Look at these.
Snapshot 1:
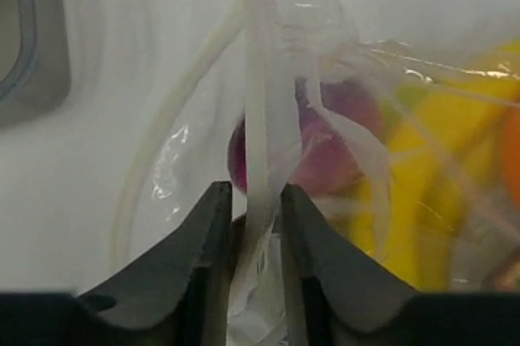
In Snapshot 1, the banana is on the right.
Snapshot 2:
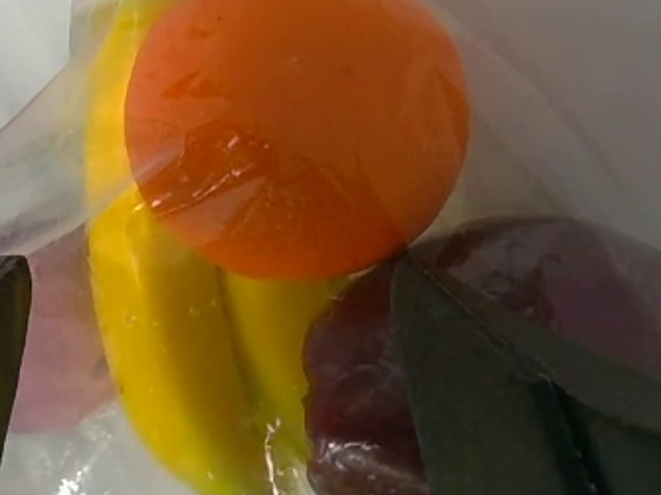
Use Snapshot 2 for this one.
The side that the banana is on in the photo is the left.
